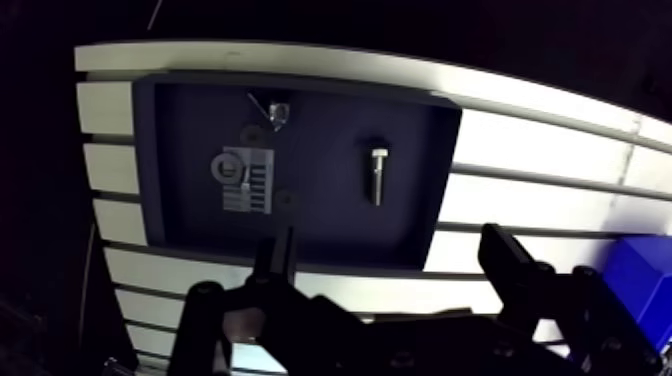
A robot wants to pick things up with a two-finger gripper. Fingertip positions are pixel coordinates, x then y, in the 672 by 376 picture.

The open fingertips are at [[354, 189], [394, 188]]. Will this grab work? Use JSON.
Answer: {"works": true}

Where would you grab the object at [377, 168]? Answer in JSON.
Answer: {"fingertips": [[353, 170], [400, 175]]}

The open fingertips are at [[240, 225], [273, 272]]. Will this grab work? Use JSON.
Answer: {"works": false, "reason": "slips"}

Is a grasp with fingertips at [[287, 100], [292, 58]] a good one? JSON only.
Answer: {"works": true}

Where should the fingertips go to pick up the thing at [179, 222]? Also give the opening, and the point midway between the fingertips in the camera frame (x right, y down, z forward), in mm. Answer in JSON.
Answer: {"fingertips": [[273, 93], [277, 63]], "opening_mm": 20, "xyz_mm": [-29, -72, 235]}

